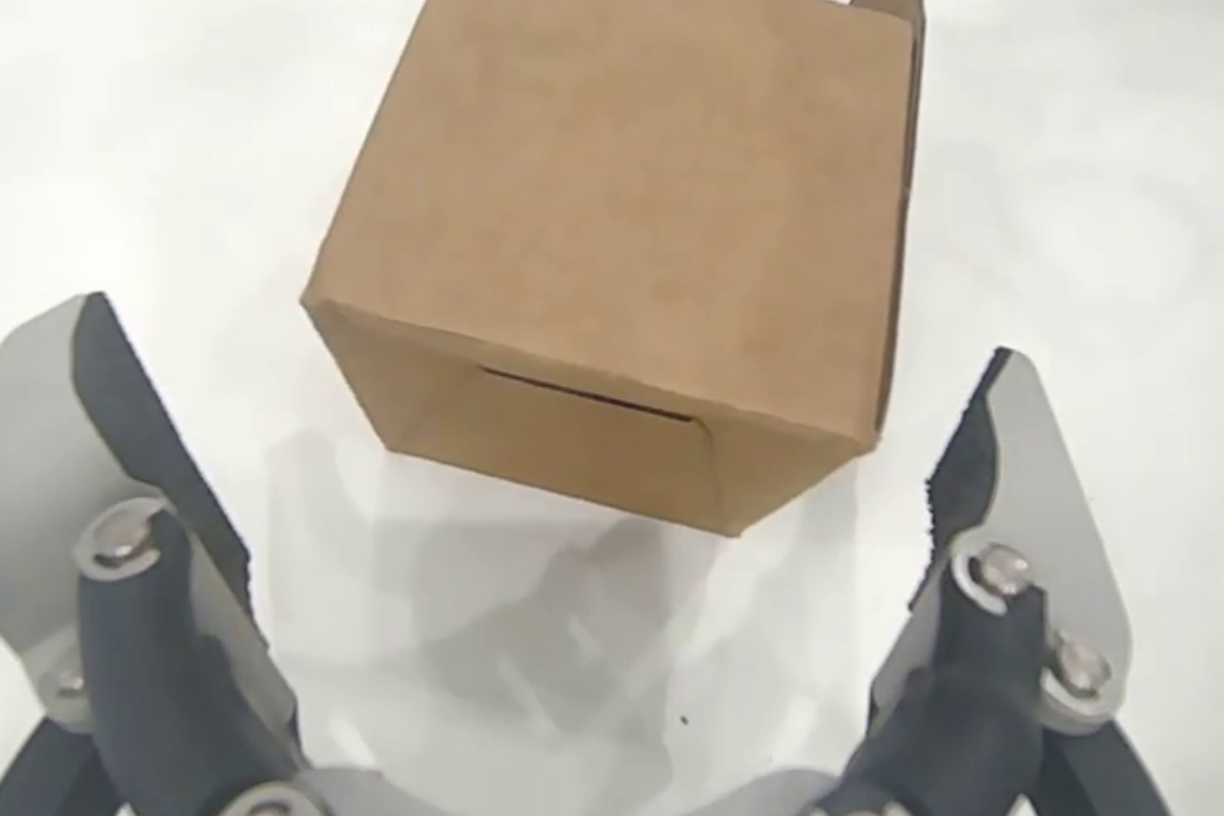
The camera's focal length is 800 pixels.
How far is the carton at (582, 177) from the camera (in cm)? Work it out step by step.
Real size ≈ 7.9 cm
Endpoints: (372, 126), (903, 255)
Apparent size = √((903 - 372)² + (255 - 126)²) = 546 px
Depth = focal length · real size / apparent size = 800 · 7.9 / 546 = 11.6 cm
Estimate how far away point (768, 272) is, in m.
0.111
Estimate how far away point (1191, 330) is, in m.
0.209
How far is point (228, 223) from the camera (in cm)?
19.9
